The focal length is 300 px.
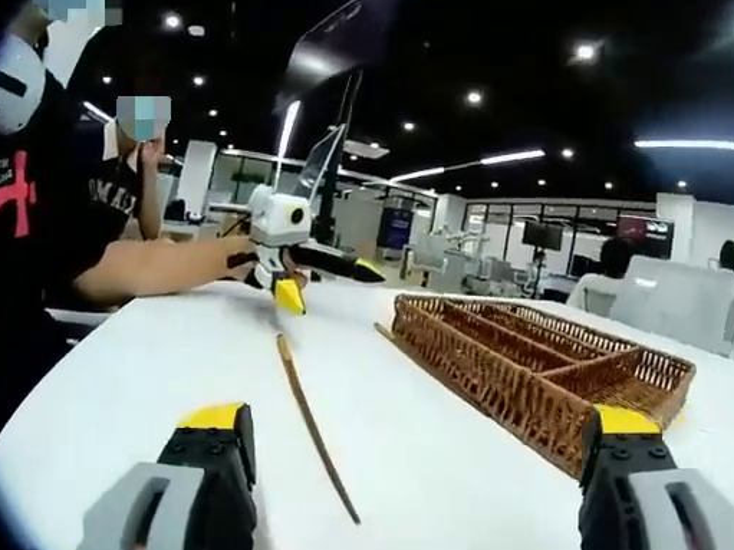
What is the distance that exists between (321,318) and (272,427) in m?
0.277

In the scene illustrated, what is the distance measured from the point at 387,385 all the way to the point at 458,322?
184 millimetres

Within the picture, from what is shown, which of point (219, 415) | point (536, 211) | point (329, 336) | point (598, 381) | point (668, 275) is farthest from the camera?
point (536, 211)

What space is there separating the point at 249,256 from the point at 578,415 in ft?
1.332

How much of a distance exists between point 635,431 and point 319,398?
215 millimetres

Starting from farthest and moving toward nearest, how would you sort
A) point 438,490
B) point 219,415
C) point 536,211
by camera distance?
point 536,211 → point 438,490 → point 219,415

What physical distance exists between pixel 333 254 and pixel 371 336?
0.125 m

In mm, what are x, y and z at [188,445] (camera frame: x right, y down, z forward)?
(-58, 52, 71)

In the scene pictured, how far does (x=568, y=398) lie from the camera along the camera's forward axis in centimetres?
15.0

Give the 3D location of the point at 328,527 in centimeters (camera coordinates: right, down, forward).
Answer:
(-2.4, 11.7, 10.3)

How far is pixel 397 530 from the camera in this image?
0.105 metres

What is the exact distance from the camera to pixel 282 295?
32.0 cm

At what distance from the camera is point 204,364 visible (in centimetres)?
23.6

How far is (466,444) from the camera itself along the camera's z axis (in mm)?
184

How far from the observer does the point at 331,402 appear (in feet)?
0.736

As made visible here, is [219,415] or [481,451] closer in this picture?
[219,415]

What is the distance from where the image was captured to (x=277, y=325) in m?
0.382

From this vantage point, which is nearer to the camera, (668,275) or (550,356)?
(550,356)

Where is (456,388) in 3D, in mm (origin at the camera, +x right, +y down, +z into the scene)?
(82, 109, 264)

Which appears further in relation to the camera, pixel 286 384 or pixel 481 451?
pixel 286 384

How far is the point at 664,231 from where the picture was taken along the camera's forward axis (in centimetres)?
170.5

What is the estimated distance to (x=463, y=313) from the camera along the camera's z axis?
0.399m

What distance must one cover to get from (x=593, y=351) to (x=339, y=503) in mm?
322
